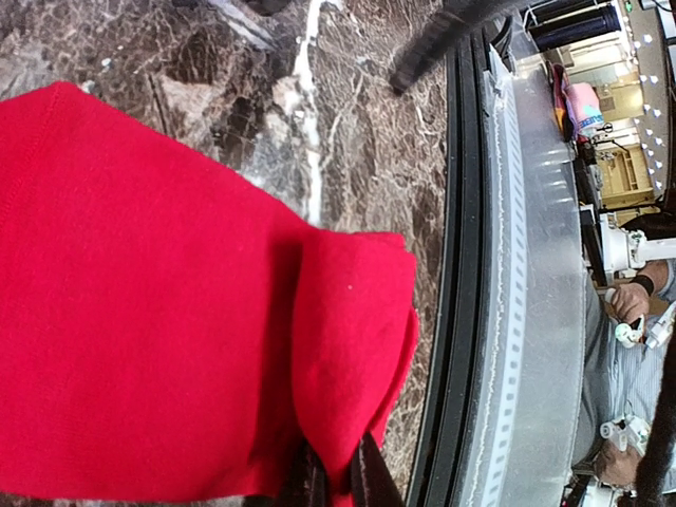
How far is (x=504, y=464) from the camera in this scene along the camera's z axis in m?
0.202

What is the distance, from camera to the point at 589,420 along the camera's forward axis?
622 millimetres

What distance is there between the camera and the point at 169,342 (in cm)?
6.8

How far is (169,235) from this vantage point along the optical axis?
0.070 meters

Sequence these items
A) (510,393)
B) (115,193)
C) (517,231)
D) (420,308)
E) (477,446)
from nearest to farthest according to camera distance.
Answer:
(115,193), (420,308), (477,446), (510,393), (517,231)

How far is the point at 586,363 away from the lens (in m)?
0.674

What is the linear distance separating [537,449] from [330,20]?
14.29 inches

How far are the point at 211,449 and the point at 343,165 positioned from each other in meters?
0.096

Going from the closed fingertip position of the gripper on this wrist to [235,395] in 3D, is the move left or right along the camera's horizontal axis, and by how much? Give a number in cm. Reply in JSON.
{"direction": "left", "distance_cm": 2.4}

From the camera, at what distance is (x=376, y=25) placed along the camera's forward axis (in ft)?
0.492

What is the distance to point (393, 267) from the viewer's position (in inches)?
3.64

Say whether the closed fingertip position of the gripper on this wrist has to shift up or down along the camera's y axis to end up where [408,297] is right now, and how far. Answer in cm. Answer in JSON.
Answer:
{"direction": "up", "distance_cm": 4.0}

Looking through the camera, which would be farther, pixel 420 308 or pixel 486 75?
pixel 486 75

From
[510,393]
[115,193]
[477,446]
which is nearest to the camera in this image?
[115,193]

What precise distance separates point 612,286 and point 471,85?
83.7 centimetres

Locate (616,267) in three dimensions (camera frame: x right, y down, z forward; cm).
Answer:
(72.2, 3.1, 71.6)

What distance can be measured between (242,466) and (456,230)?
146 mm

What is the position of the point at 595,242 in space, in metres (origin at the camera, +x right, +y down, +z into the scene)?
(0.560, -0.027, 0.624)

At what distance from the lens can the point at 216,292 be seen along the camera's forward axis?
0.077 meters

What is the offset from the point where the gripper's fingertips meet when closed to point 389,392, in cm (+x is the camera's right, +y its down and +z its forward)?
(1.5, -1.3, 0.6)

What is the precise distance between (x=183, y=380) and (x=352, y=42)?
139 mm

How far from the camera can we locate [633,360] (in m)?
0.658

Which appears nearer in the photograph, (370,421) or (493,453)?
(370,421)

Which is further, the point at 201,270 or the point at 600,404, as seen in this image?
the point at 600,404

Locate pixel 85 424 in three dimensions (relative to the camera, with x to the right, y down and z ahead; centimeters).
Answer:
(-4.6, 3.2, 5.3)

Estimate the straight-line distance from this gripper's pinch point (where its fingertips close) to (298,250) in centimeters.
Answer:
5.4

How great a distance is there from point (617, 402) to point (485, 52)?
2.785 ft
